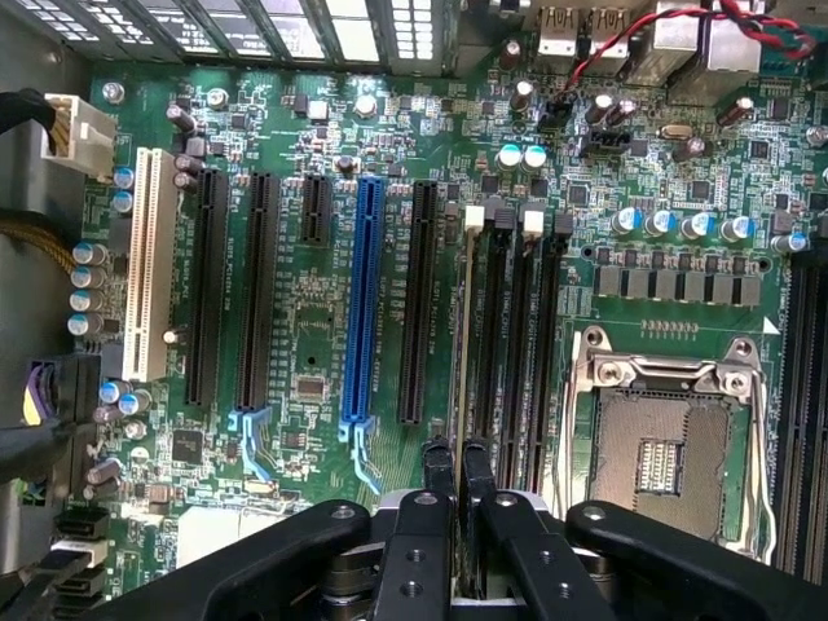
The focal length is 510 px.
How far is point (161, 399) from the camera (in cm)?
19.9
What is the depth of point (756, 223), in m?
0.190
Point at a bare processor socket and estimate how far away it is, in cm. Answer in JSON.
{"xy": [661, 459], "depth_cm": 19.1}
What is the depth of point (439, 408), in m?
0.195
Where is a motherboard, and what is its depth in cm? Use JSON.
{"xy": [304, 331], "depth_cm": 19.7}
